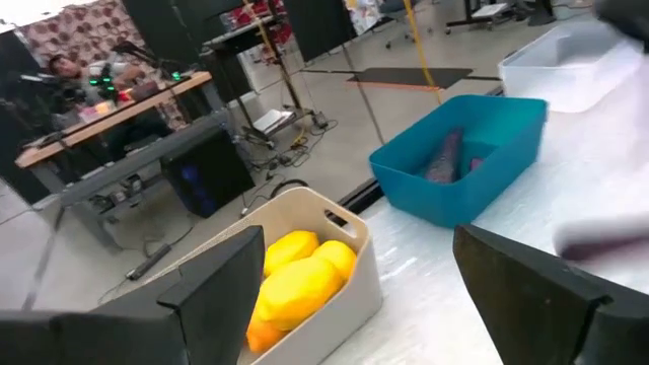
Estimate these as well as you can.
I'm wondering how far the teal basket at (x=461, y=152) is from the grey basket at (x=358, y=298).
Looks like 26 centimeters.
From this vantage point, how far off is the grey basket at (x=358, y=298)?
Estimated at 27 centimeters.
Is pixel (x=268, y=137) at less than 130 centimeters from the camera? Return a boolean.
false
How much larger is the depth of pixel (x=508, y=17) than that of pixel (x=204, y=90)?
It's 126 centimeters deeper.
How much is the distance from pixel (x=268, y=137) to pixel (x=241, y=247)?
~302 centimeters
Give the depth of pixel (x=55, y=132) relative to the camera.
Estimated at 215 centimeters.
